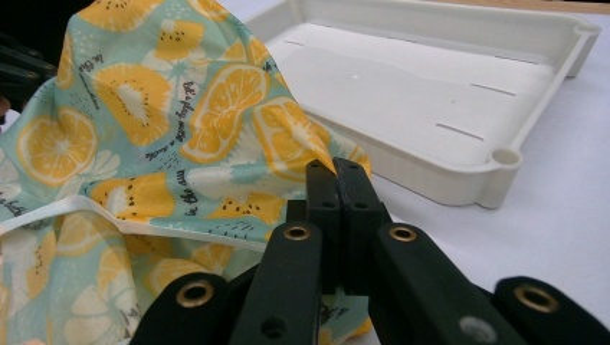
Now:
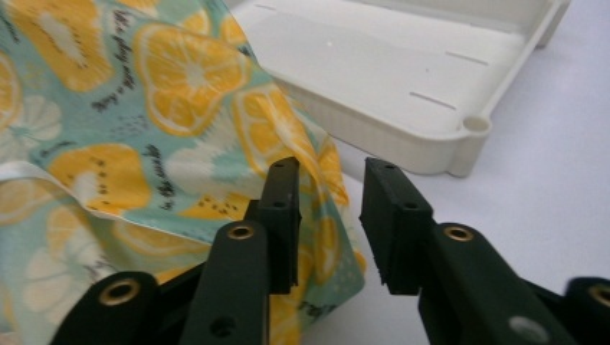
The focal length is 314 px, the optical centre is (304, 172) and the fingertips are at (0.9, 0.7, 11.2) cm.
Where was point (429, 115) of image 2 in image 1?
[456, 146]
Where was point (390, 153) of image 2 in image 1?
[418, 184]
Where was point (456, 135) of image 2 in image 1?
[485, 168]
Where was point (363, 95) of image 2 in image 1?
[389, 126]
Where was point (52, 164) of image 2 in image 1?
[94, 189]
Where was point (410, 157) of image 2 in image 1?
[439, 188]
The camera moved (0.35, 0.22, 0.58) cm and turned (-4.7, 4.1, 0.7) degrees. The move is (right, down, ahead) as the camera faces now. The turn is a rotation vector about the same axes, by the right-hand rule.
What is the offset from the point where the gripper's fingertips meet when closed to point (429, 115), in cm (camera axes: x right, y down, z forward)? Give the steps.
Same point in image 1: (456, 146)
Lens distortion: small
With the camera's turn undone = (456, 146) rotated by (4.7, -4.1, -0.7) degrees = (430, 119)
Parallax in y = 119 - 115 = 4 px, too small to triangulate
Estimated depth ≈ 22.1 cm
Right of the camera = (x - centre x) * depth / focal length = (429 - 304) * 22.1 / 314 = 8.8 cm
Down from the camera = (y - centre y) * depth / focal length = (115 - 172) * 22.1 / 314 = -4.0 cm
Offset = (right, down, depth) - fingertips = (8.8, -4.0, 22.1) - (0.9, 0.7, 11.2) = (7.9, -4.7, 10.9) cm
Between the fingers? no
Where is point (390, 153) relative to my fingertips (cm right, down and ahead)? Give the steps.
Same point in image 1: (418, 184)
Lens distortion: small
With the camera's turn undone = (418, 184) rotated by (4.7, -4.1, -0.7) degrees = (393, 157)
Parallax in y = 157 - 153 = 4 px, too small to triangulate
Estimated depth ≈ 19.1 cm
Right of the camera = (x - centre x) * depth / focal length = (390 - 304) * 19.1 / 314 = 5.2 cm
Down from the camera = (y - centre y) * depth / focal length = (153 - 172) * 19.1 / 314 = -1.2 cm
Offset = (right, down, depth) - fingertips = (5.2, -1.2, 19.1) - (0.9, 0.7, 11.2) = (4.3, -1.9, 7.9) cm
Between the fingers? no
